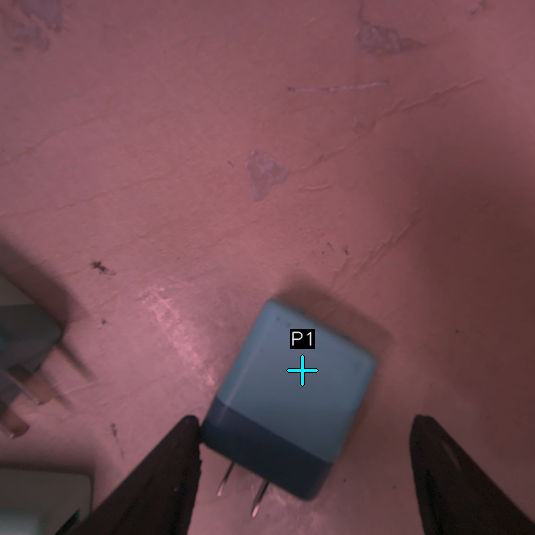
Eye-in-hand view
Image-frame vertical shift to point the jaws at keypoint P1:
up
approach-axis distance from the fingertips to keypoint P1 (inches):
0.3
